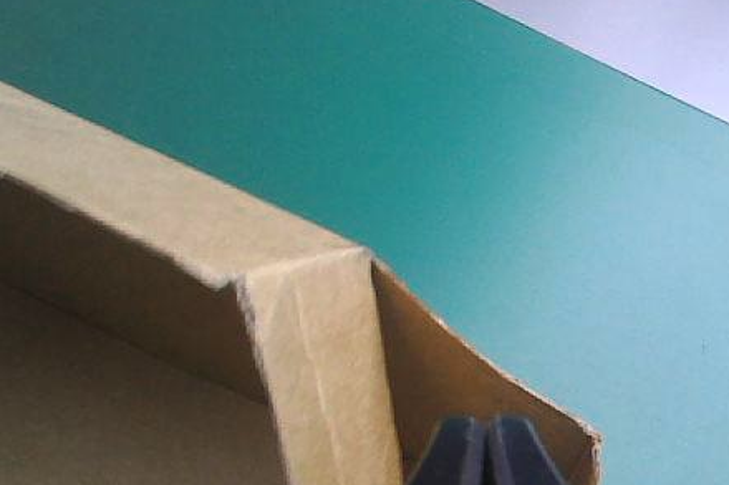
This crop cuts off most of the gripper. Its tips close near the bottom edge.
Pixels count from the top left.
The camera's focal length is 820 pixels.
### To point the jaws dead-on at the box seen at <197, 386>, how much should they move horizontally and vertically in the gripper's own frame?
left 158 mm, down 157 mm

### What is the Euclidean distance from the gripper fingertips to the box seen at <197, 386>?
about 378 mm

